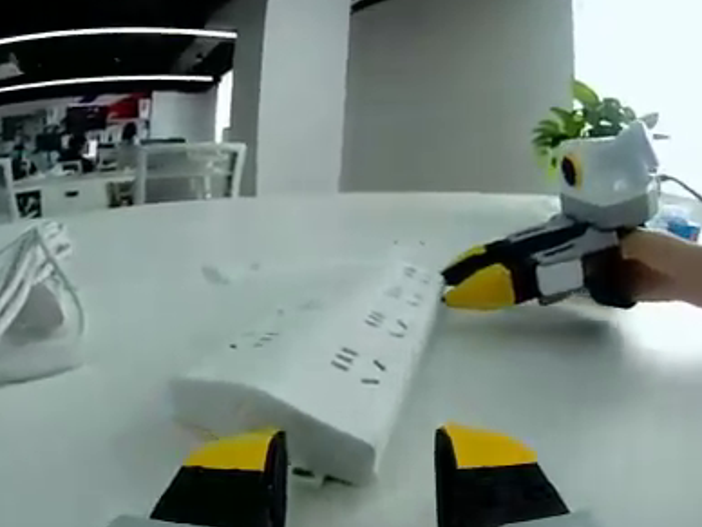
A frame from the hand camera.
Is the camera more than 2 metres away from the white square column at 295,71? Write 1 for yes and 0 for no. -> 1
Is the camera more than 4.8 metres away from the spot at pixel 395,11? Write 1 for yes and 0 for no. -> 0
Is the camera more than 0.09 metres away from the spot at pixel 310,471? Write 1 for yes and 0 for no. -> 1
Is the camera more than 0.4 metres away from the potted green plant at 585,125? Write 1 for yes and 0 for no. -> 1
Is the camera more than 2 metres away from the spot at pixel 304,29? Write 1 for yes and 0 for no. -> 1
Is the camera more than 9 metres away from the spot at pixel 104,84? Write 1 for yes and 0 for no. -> 0
